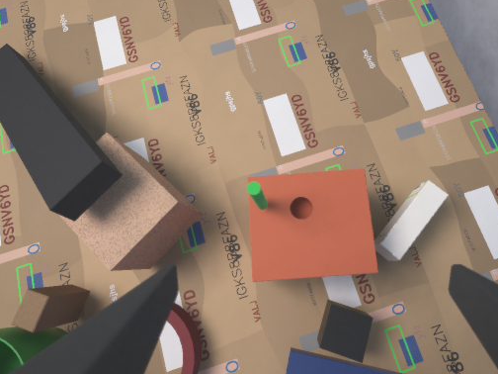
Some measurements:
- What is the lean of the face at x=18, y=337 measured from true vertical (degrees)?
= 2
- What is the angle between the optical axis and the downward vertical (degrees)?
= 14
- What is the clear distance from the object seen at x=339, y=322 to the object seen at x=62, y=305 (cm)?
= 21
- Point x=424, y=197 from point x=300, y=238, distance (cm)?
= 12
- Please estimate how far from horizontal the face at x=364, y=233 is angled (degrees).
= 0
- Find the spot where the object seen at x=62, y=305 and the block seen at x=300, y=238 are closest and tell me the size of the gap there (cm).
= 16
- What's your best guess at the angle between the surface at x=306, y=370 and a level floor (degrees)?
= 0
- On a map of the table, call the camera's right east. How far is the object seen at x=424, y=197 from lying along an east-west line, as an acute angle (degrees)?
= 48
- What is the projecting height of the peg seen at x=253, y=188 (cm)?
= 6
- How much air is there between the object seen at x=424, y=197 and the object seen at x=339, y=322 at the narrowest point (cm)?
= 5
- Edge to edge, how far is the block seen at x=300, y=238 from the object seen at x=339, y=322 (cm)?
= 2
